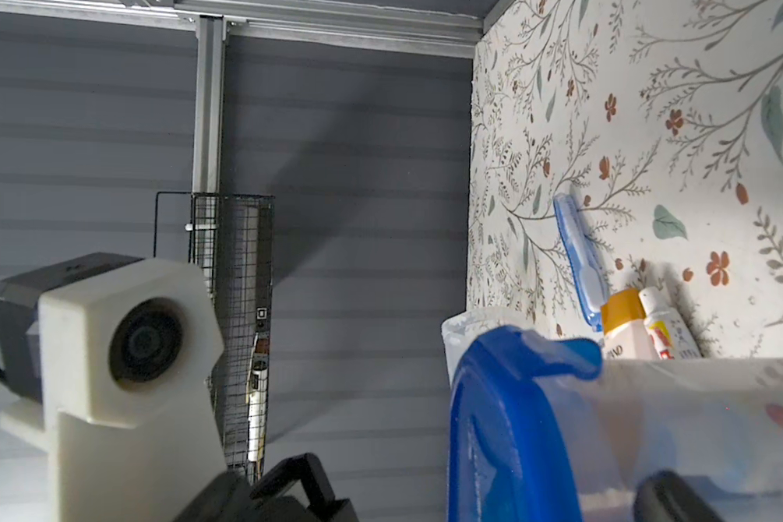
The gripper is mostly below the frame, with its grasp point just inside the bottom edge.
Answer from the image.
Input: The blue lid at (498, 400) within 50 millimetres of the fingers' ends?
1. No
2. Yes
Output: 2
